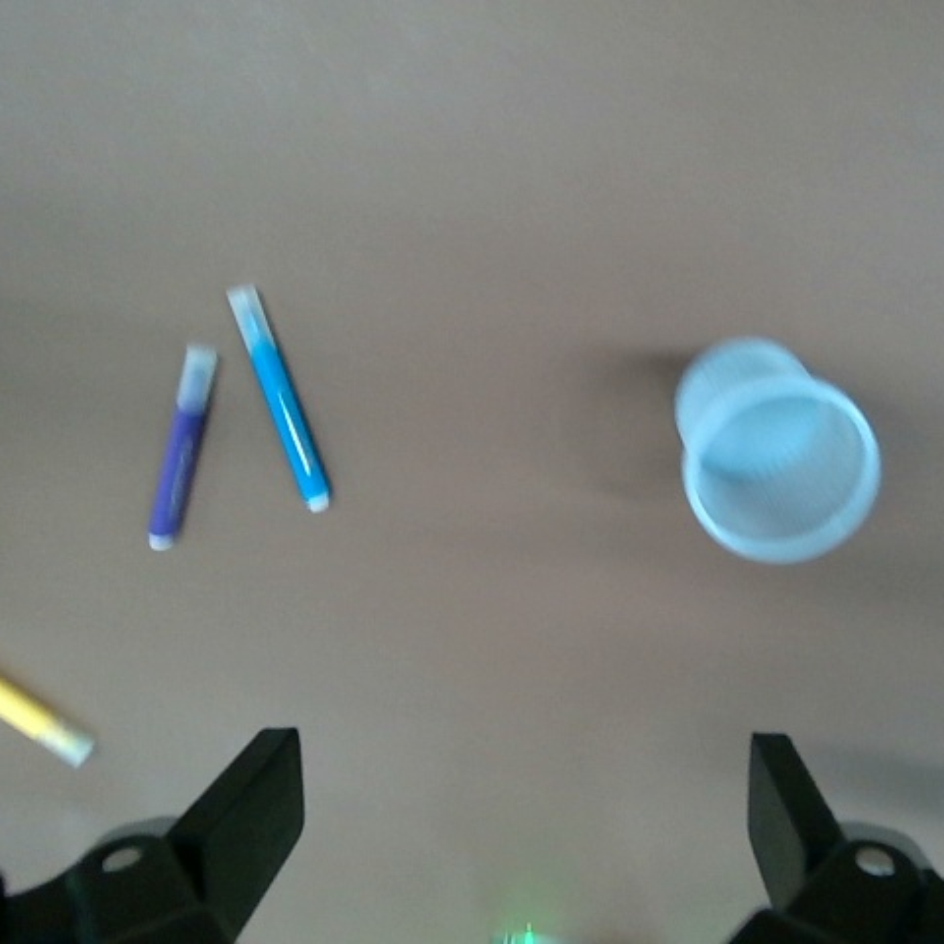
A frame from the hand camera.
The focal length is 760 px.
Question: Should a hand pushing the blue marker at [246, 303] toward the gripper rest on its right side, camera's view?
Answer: No.

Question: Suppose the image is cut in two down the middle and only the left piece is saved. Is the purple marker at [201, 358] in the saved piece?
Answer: Yes.

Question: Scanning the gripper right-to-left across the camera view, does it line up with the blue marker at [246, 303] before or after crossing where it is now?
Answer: After.

